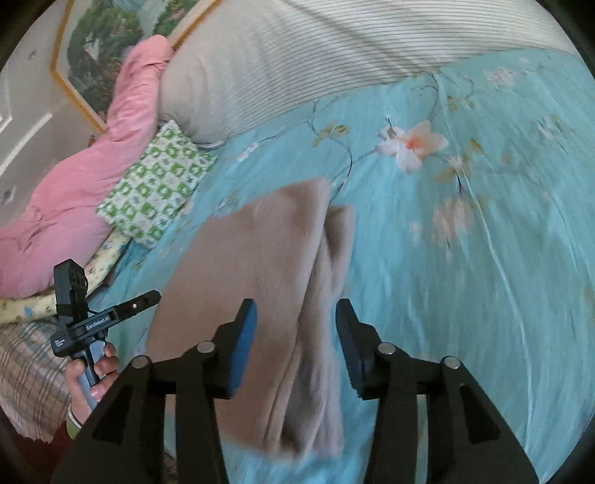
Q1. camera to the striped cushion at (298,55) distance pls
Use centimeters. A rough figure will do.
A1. ~34 cm

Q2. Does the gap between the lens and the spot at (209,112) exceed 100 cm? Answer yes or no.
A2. No

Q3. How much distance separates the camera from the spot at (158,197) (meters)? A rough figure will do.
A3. ~0.52 m

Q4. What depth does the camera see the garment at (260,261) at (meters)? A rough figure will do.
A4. ~0.20 m

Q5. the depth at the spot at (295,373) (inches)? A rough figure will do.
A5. ~5 in

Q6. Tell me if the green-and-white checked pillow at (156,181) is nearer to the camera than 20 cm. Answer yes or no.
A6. No

